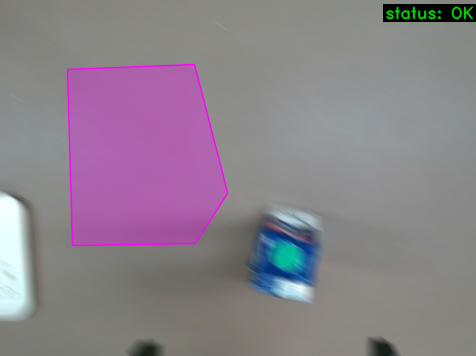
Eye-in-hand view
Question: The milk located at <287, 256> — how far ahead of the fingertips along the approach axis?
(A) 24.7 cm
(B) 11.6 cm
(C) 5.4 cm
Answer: A

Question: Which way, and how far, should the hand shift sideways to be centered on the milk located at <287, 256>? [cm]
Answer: Right: 1.1 cm

